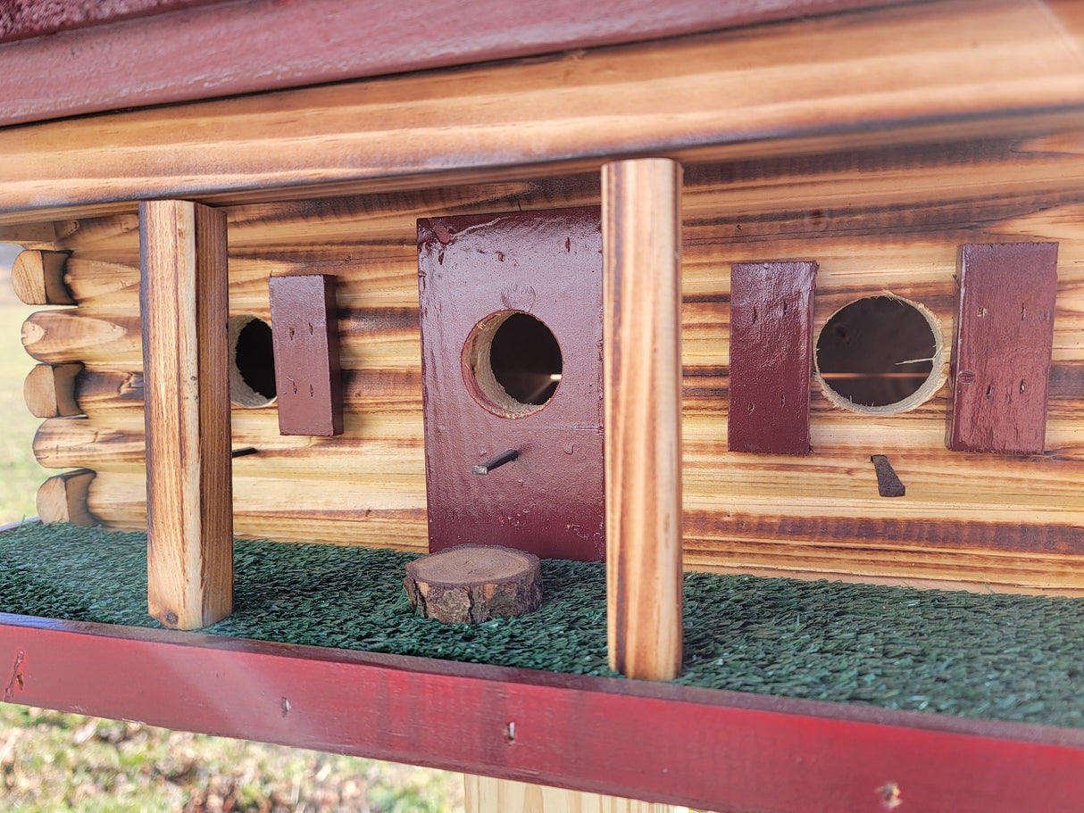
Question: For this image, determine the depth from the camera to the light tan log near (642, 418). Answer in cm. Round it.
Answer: 31

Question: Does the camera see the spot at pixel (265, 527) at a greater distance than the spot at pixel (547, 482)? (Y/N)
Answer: Y.

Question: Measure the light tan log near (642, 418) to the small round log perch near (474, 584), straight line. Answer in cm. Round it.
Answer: 10

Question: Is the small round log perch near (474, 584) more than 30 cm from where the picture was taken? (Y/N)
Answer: Y.

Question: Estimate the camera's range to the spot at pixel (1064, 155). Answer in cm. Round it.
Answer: 36

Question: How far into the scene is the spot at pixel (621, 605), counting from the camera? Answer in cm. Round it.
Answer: 31

